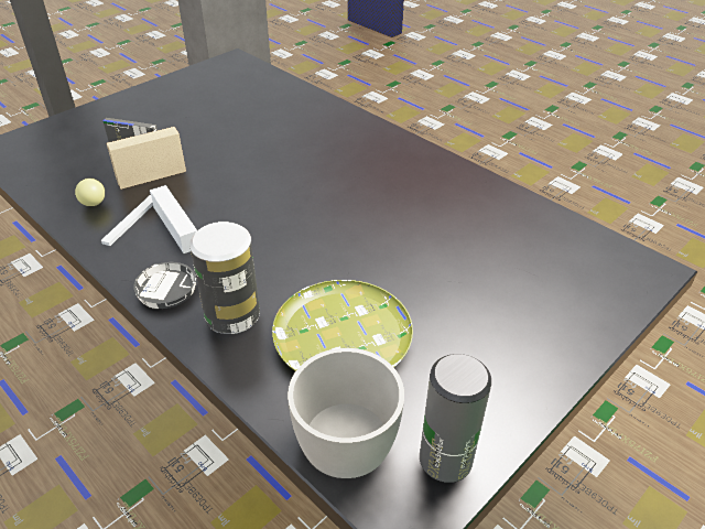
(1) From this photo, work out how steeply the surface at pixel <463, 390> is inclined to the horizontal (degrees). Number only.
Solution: 2
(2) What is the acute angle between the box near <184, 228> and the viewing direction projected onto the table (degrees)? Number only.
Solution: 32
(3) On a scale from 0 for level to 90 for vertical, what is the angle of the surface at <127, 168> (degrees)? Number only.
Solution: 90
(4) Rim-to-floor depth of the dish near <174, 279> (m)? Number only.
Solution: 0.01
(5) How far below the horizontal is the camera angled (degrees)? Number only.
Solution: 42
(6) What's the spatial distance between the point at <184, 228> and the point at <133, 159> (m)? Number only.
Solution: 0.18
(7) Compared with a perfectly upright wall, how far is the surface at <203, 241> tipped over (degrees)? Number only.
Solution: 90
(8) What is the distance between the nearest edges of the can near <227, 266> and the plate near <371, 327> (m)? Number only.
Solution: 0.02
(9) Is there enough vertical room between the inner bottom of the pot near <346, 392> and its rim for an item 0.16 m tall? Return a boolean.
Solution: False
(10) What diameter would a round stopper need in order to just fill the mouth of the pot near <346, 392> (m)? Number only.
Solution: 0.10
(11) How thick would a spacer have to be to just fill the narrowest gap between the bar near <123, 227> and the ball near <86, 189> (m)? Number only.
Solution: 0.05
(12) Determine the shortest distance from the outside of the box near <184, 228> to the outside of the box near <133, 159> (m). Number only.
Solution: 0.07
